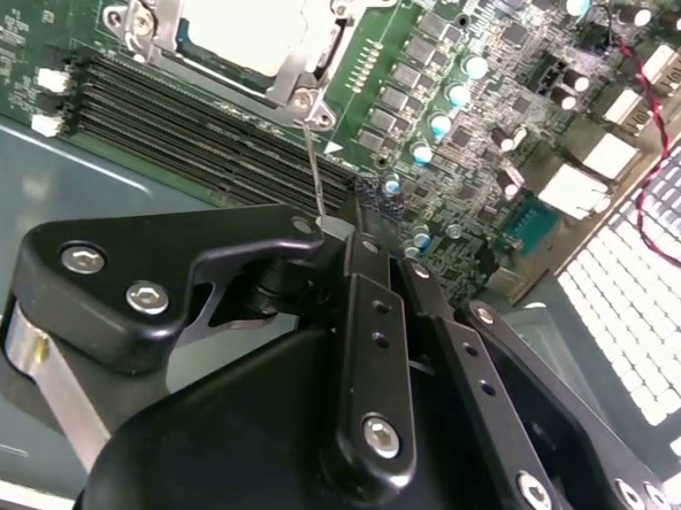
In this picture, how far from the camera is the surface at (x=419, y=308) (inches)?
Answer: Roughly 4.2 inches
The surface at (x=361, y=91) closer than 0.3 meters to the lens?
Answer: Yes
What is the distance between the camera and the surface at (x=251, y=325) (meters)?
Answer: Roughly 0.107 meters
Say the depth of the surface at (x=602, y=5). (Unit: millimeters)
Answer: Roughly 173 millimeters
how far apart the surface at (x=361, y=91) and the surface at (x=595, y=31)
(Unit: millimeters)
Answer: Roughly 92 millimeters
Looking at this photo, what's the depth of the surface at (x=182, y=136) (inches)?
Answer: Roughly 8.0 inches
